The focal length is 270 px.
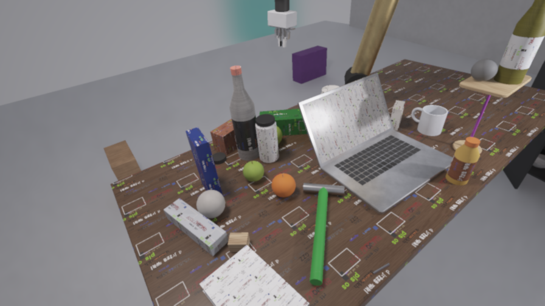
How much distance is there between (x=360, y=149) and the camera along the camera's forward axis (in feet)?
2.902

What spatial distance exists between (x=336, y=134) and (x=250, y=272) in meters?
0.492

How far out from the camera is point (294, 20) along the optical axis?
0.962 metres

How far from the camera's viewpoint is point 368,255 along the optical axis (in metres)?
0.593

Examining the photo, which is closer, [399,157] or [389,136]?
[399,157]

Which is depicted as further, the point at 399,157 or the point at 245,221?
the point at 399,157

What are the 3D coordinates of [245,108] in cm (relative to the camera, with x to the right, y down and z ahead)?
(-7.9, -13.1, 79.3)

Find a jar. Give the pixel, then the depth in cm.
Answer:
(267,138), 81.9 cm

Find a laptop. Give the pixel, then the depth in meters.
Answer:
(367,145), 0.897 meters

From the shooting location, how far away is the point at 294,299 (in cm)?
50.3

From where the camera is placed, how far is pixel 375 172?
30.95 inches

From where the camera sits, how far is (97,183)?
213.9 cm

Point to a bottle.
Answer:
(243, 118)

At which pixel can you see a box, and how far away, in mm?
(204, 159), 686 mm

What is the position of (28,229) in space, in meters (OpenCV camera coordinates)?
(-1.627, 0.509, 1.806)

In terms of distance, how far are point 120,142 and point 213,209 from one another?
1.573 meters

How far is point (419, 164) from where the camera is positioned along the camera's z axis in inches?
31.57

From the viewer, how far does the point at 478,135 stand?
911 mm

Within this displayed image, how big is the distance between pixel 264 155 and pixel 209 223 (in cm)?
29.2

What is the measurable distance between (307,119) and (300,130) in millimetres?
190

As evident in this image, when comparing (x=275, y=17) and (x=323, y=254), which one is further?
(x=275, y=17)
